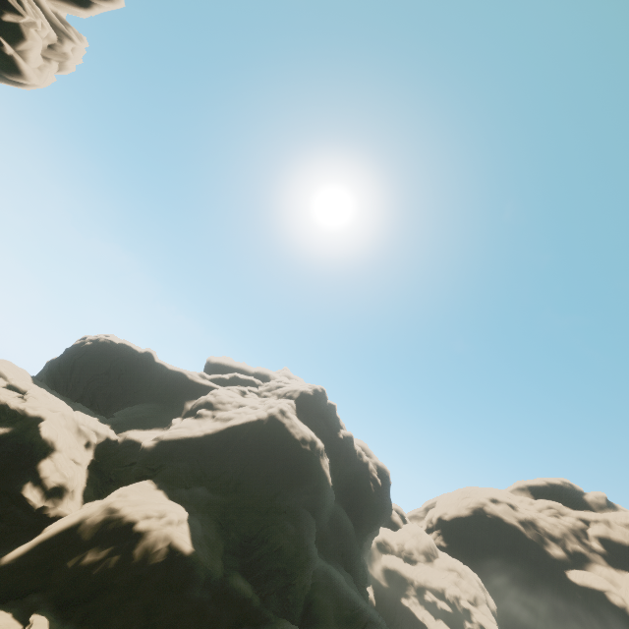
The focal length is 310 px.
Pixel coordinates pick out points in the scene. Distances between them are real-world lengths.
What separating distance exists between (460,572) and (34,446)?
88293 millimetres

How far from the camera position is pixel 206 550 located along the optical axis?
28.2 m

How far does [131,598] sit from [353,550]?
38815 mm

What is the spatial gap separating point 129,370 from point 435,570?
267 feet

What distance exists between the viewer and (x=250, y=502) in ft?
122

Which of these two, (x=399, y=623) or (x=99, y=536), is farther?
(x=399, y=623)

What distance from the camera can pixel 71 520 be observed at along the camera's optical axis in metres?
24.4

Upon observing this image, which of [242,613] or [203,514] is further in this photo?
[203,514]

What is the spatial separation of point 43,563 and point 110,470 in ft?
37.4

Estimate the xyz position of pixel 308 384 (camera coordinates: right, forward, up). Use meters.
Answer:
(-1.24, 60.91, -13.61)

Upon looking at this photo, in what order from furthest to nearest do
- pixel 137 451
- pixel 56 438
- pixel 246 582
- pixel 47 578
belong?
pixel 137 451, pixel 246 582, pixel 56 438, pixel 47 578

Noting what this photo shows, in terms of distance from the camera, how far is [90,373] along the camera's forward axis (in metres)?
49.9

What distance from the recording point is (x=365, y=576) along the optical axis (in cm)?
5212

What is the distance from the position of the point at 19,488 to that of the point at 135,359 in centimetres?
3076

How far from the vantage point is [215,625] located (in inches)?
1016

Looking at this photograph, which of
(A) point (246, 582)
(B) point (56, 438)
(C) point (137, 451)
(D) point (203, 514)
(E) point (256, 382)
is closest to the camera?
(B) point (56, 438)

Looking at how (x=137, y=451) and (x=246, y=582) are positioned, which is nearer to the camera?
(x=246, y=582)

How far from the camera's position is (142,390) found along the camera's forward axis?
51.8 m

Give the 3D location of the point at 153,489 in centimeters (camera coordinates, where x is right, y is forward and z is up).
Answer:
(-1548, 3030, -1690)

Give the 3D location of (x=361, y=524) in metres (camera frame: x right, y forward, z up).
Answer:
(7.94, 53.47, -35.67)

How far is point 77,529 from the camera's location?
24.1 m

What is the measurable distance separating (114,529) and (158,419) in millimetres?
19975

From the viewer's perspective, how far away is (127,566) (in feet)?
73.9
